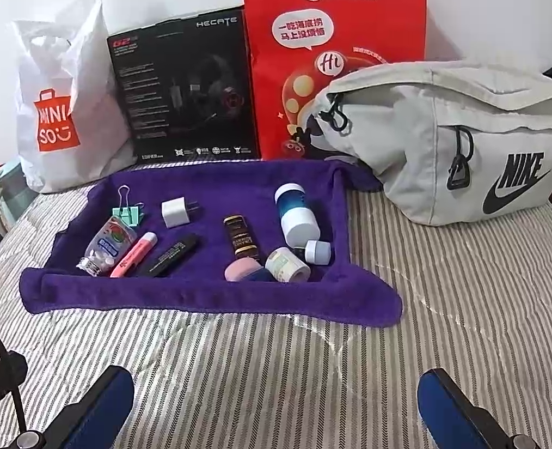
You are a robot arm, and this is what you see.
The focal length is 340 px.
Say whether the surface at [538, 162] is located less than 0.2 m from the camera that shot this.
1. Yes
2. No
2. No

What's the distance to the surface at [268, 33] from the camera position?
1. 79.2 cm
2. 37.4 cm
2. 37.4 cm

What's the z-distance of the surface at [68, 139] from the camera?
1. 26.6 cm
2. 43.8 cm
2. 43.8 cm

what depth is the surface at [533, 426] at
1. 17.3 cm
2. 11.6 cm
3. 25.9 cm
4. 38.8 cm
1. 17.3 cm

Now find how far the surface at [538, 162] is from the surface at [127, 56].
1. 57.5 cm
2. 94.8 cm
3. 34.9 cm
1. 57.5 cm

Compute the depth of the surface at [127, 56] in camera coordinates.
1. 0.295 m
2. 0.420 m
2. 0.420 m

